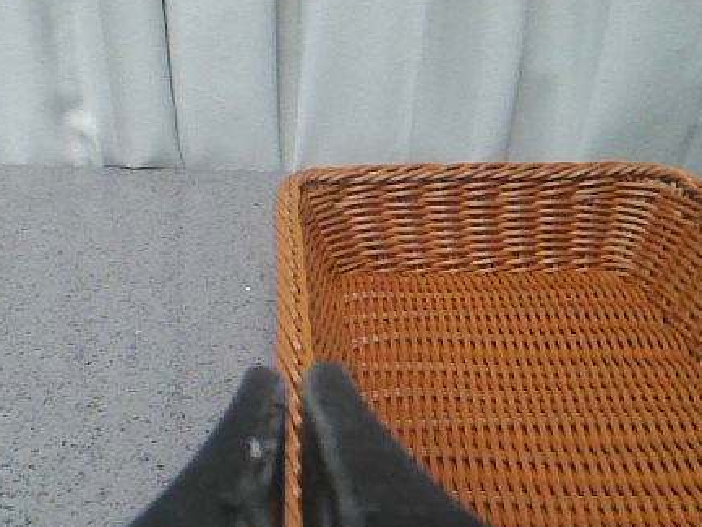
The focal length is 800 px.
Camera-wise, the surface at (433, 67) or the surface at (329, 187), which is closer?
Answer:
The surface at (329, 187) is the nearer one.
In this picture, how far from the camera is the surface at (458, 201) (m)?
Answer:
0.470 meters.
Depth difference? the surface at (673, 182) vs. the surface at (21, 492). Measure in m.
Answer:
My estimate is 0.154 meters.
If I'm looking through this camera, how far away is the surface at (120, 469) (m)?
Answer:
Depth: 0.329 meters.
Give me the range from the camera to the surface at (266, 326). Measure in m.
Answer:
It's roughly 0.435 meters from the lens.
I'd like to know the distance between the surface at (673, 182) and the surface at (433, 67). Measure in m.
Answer:
About 0.207 meters, straight-line.
